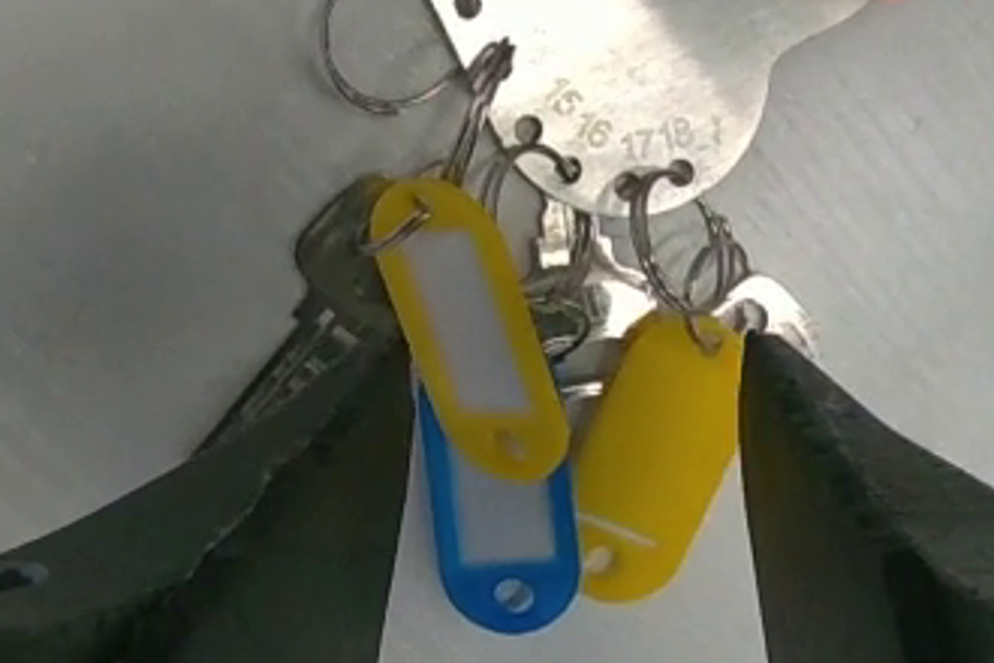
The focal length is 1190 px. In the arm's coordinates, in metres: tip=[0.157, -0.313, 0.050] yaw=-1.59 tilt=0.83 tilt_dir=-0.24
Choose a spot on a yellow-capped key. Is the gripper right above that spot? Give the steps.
Yellow-capped key: pixel (441, 248)
Where the gripper would land: (549, 328)
Gap right in the picture ≈ -0.015 m
Gap up in the picture ≈ 0.012 m
Picture right, in the arm's axes = (cos(yaw), sin(yaw)) = (cos(-1.59), sin(-1.59)) = (-0.019, -1.000)
Picture up, in the arm's axes = (-sin(yaw), cos(yaw)) = (1.000, -0.019)
Move = gap right * picture right + gap up * picture up = -0.015 * (-0.019, -1.000) + 0.012 * (1.000, -0.019) = (0.012, 0.015) m
Goal = tip + move = (0.157, -0.313) + (0.012, 0.015) = (0.169, -0.298) m
Length of the move = sqrt(0.012^2 + 0.015^2) = 0.019 m
Lined up (within 0.02 m)? 0.019 < 0.02, so yes
